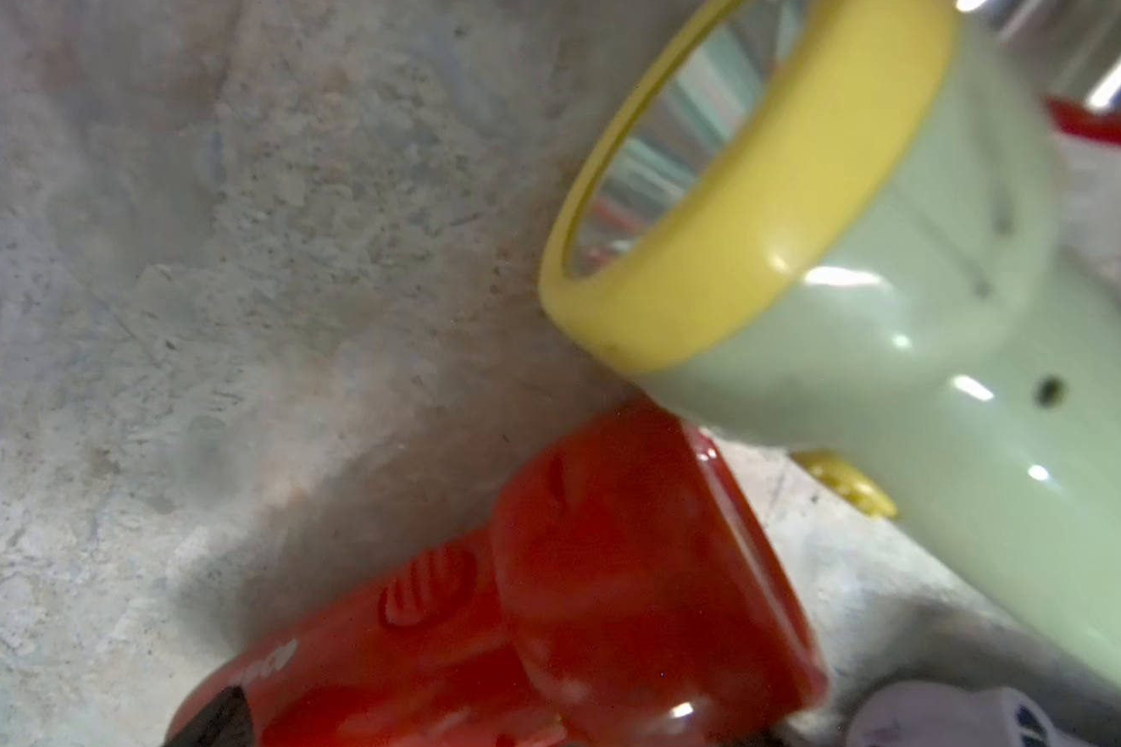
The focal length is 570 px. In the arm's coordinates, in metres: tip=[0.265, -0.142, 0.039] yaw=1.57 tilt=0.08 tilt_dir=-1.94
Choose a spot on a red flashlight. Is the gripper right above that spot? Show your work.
Red flashlight: at (522, 639)
Where the gripper would land: (481, 706)
Error right in the image ≈ 0.007 m
Error up in the image ≈ 0.017 m
Image right, in the arm's axes = (cos(yaw), sin(yaw)) = (cos(1.57), sin(1.57)) = (0.001, 1.000)
Image up, in the arm's axes = (-sin(yaw), cos(yaw)) = (-1.000, 0.001)
Move = error right × image right + error up × image up = 0.007 × (0.001, 1.000) + 0.017 × (-1.000, 0.001) = (-0.017, 0.007) m
Goal = tip + move = (0.265, -0.142) + (-0.017, 0.007) = (0.248, -0.135) m
Distance to move = √((-0.017)² + 0.007²) = 0.018 m
Lined up (within 0.02 m)? 0.018 < 0.02, so yes
